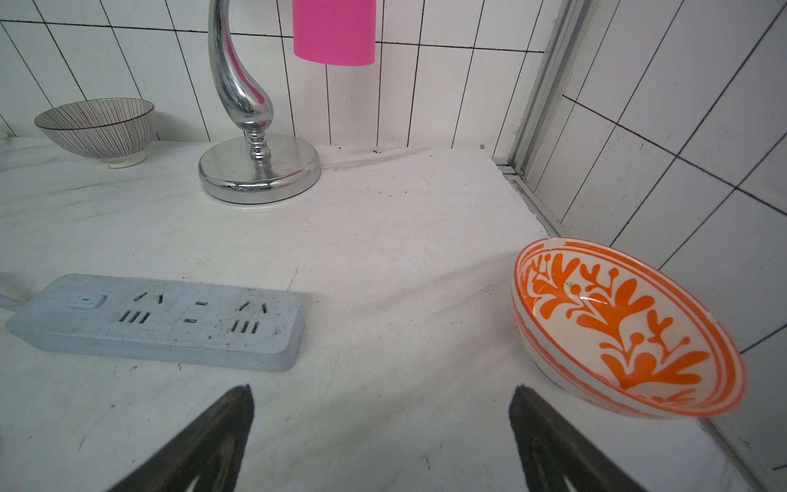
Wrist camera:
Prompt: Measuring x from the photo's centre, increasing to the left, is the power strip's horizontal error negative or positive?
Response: positive

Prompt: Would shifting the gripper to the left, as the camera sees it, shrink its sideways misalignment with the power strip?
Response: yes

